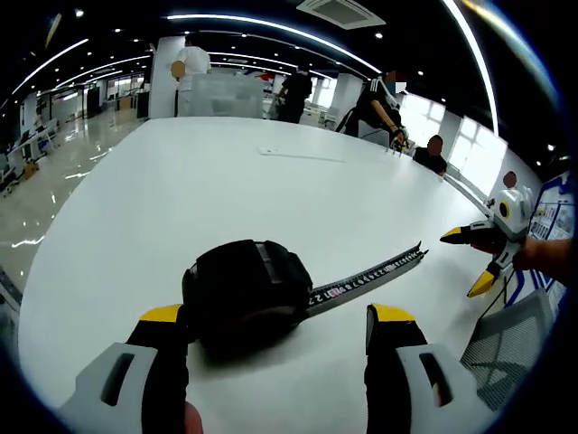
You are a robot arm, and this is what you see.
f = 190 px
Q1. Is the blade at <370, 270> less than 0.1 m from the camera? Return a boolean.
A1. false

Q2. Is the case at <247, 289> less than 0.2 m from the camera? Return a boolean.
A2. true

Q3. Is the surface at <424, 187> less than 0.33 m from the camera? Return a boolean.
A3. false

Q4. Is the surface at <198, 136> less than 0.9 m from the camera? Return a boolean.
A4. true

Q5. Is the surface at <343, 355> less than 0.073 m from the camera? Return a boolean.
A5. false

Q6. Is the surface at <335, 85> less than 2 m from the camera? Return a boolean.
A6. false

